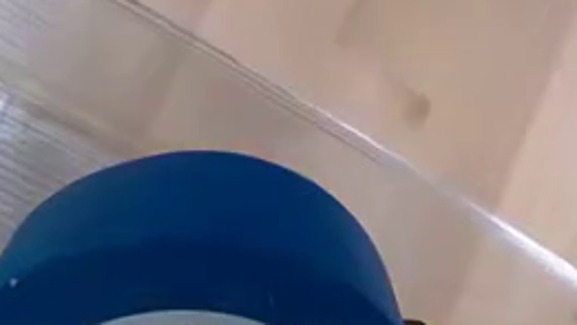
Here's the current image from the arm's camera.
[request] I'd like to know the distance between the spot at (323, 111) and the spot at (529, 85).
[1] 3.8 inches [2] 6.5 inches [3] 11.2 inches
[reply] [1] 3.8 inches
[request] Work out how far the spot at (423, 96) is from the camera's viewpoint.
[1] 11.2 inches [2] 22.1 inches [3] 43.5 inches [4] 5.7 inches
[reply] [1] 11.2 inches
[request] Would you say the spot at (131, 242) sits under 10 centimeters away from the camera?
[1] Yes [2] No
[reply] [1] Yes
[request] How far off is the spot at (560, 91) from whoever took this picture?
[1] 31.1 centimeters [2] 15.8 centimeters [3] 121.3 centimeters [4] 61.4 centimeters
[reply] [1] 31.1 centimeters
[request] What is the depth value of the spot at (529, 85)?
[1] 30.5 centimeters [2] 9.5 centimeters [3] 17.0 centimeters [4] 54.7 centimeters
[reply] [1] 30.5 centimeters
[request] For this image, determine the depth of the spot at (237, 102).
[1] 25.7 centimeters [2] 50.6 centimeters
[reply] [1] 25.7 centimeters
